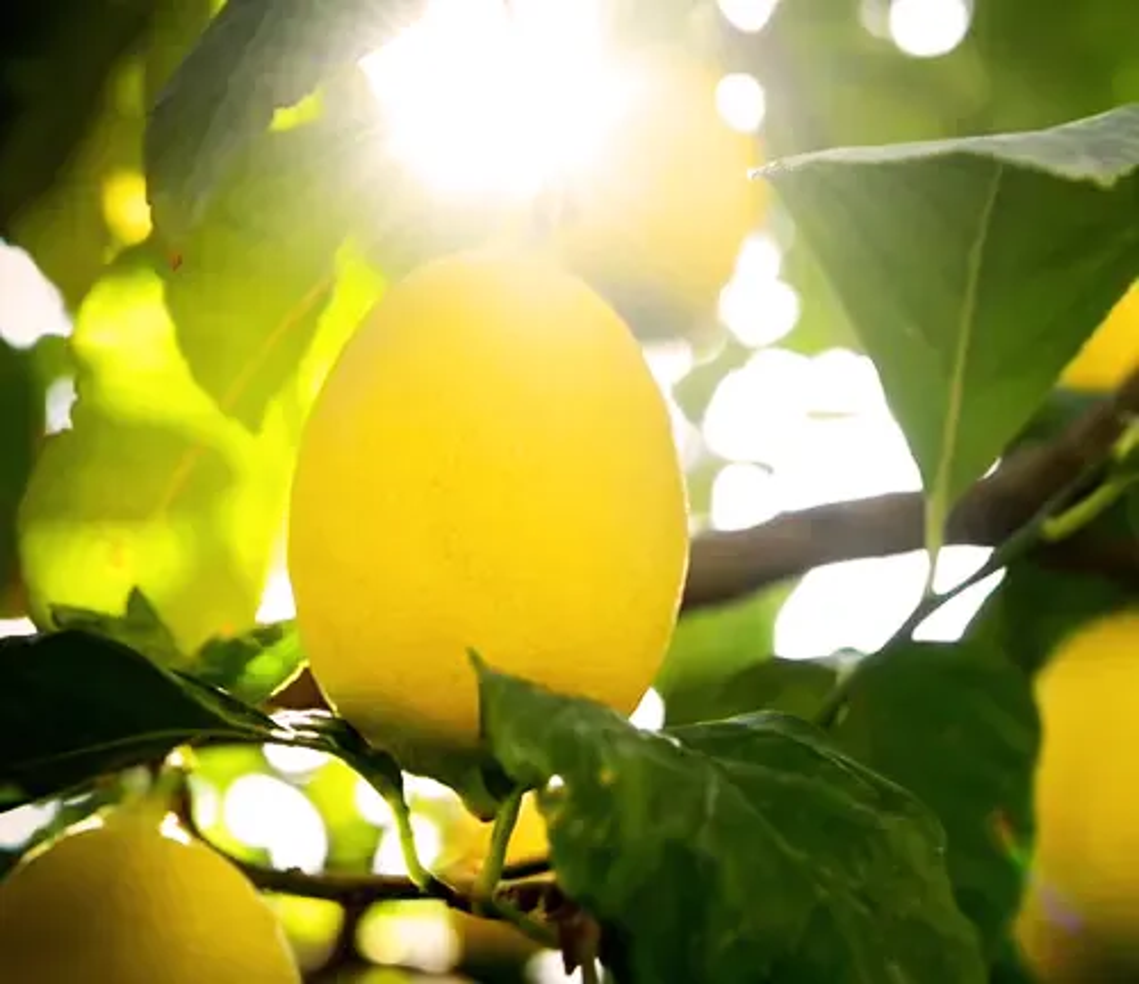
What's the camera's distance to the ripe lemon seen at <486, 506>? 351 millimeters from the camera.
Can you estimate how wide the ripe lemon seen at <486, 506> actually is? That'd be about 62 millimeters.
